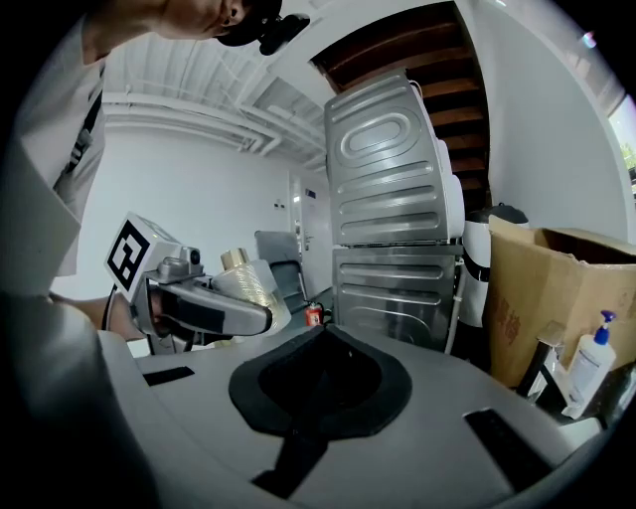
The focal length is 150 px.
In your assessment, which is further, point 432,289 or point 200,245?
point 200,245

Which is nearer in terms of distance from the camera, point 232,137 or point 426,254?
point 426,254

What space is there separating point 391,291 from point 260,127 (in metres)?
1.996

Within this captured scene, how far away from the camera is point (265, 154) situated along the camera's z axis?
184.1 centimetres

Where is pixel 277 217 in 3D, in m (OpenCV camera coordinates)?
(-0.658, -0.511, 2.070)

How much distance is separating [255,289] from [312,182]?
271.6 cm

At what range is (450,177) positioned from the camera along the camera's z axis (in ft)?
1.355

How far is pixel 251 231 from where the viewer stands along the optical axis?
5.785 ft

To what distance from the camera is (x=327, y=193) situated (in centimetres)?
281.6

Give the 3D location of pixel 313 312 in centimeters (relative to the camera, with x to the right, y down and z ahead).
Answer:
(-7.1, 42.4, 101.7)

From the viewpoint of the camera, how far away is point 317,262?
2.531 meters

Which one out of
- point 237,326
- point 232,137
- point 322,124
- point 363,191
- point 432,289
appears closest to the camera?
point 237,326

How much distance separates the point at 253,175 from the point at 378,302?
2076mm

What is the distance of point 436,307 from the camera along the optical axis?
43.0 centimetres

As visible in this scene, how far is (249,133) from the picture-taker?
1385 mm

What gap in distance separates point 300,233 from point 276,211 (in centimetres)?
48.1

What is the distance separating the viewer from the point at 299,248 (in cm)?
223.6
